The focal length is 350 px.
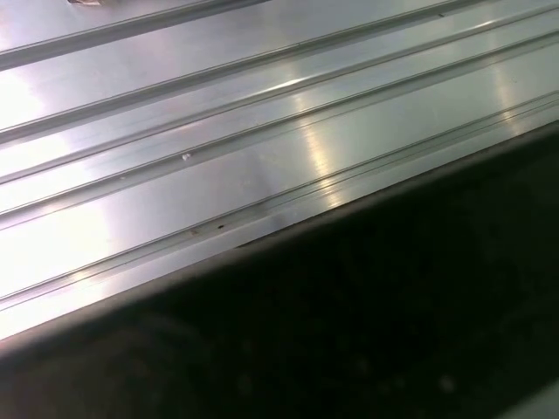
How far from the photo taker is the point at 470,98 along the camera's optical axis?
0.223 meters

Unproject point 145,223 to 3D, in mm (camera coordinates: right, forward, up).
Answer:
(-70, 181, -5)

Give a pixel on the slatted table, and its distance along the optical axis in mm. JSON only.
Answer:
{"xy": [263, 131], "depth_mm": 196}

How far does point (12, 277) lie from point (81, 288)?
3.1cm

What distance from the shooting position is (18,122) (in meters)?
0.171

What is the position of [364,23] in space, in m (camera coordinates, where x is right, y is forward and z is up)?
(0.052, 0.210, 0.117)

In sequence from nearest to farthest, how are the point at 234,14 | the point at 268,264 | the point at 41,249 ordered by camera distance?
the point at 268,264
the point at 41,249
the point at 234,14

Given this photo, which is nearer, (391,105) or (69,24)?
(69,24)

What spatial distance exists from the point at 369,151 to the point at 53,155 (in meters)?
0.172

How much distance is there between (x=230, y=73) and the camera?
0.634 ft

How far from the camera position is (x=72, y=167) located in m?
0.175

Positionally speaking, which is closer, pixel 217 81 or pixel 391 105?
pixel 217 81

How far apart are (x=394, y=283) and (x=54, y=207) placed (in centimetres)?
16.9

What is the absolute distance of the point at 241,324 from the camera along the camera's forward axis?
13.8 centimetres

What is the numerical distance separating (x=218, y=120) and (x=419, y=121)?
124 millimetres

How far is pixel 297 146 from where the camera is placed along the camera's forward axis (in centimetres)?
20.0

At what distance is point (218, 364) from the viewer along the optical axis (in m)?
0.134

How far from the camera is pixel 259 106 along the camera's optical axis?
0.641ft
